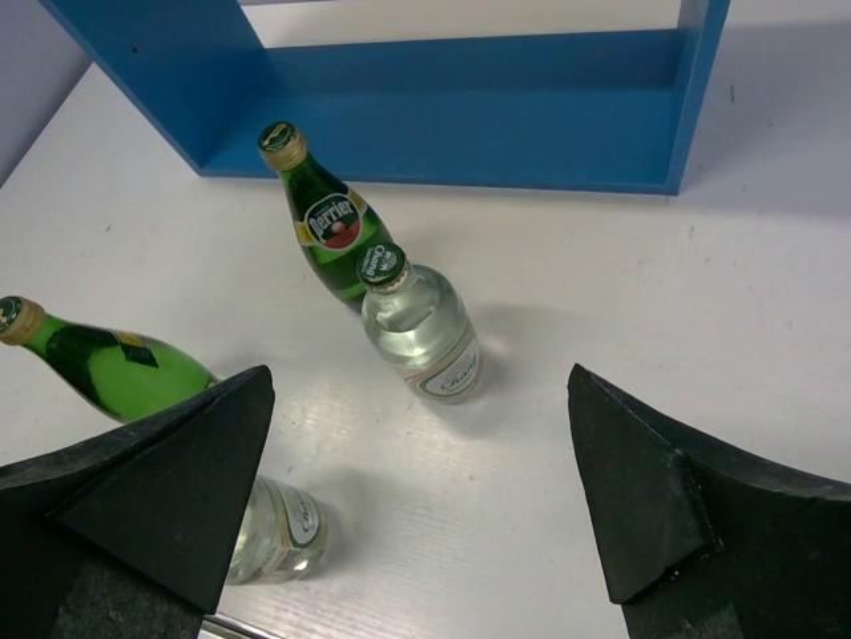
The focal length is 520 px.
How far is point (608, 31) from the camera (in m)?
0.54
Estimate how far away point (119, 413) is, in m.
0.37
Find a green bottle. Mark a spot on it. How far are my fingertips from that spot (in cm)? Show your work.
Where the fingertips would meet: pixel (417, 381), depth ≈ 14.9 cm
Green bottle: pixel (130, 376), depth ≈ 35.8 cm
Ahead = object depth − fingertip depth = 35.8 − 14.9 = 20.9 cm
Right of the fingertips ≈ -20.6 cm
Down from the fingertips ≈ 2.3 cm
Total distance = √(ahead² + right² + down²) = √(20.9² + (-20.6)² + 2.3²) = 29.4 cm
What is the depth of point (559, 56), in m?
0.54
